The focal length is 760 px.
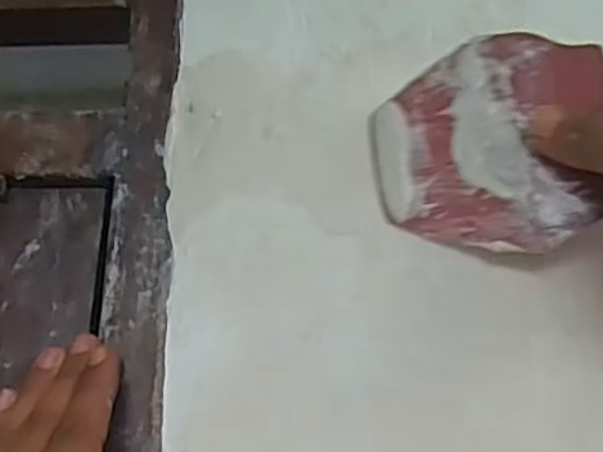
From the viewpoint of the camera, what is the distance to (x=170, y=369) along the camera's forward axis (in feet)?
1.023

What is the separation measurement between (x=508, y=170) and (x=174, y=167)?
0.480 ft

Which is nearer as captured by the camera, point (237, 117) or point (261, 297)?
point (261, 297)

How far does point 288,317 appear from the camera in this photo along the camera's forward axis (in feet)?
1.030

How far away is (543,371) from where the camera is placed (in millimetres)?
306

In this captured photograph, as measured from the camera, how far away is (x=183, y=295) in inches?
12.69

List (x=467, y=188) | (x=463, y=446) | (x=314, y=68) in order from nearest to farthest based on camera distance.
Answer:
(x=463, y=446) < (x=467, y=188) < (x=314, y=68)

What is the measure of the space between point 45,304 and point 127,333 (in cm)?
4.6

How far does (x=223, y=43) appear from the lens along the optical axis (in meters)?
0.370

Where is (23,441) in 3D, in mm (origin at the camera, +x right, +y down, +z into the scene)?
(-112, 87, 304)

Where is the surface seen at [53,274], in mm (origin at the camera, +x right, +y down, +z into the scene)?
(-121, 24, 369)

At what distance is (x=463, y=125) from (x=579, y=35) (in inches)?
3.29

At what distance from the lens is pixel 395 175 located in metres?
0.338

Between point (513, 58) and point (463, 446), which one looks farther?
point (513, 58)

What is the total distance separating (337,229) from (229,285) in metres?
0.052

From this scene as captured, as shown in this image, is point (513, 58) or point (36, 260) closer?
point (513, 58)

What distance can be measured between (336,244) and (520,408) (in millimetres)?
98

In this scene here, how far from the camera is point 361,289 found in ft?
1.044

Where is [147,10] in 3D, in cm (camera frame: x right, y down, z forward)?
(-8.5, -11.8, 41.6)

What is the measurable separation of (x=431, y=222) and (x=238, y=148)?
92 mm

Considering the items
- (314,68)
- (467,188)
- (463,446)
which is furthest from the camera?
(314,68)

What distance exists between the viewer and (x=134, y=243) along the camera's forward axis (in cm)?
36.7

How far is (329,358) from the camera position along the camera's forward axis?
30.7cm
